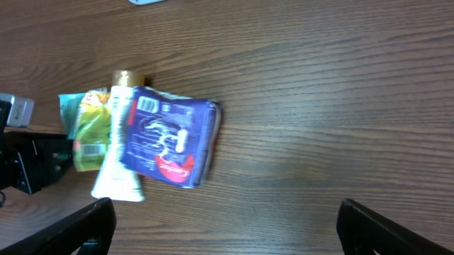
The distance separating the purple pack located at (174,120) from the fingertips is 23.4 centimetres.
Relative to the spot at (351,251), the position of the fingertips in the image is higher.
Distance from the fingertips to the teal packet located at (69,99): 44.0 centimetres.
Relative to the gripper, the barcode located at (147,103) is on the left.
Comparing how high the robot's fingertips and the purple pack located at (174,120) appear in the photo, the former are lower.
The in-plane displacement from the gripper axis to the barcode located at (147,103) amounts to 11.3 centimetres to the left and 3.6 centimetres down.
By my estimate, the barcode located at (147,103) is 32.9 centimetres from the camera.
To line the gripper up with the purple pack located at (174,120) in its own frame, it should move 7.1 centimetres to the left and 5.2 centimetres down.
